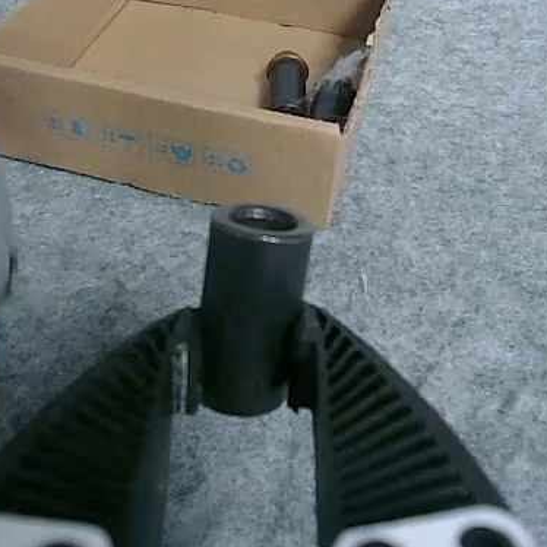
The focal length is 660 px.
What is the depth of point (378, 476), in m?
0.086
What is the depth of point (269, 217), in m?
0.122
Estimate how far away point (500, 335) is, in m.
0.231
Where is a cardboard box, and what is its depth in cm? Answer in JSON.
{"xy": [163, 146], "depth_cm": 25.5}
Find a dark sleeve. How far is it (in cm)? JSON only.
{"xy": [247, 309], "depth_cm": 10.8}
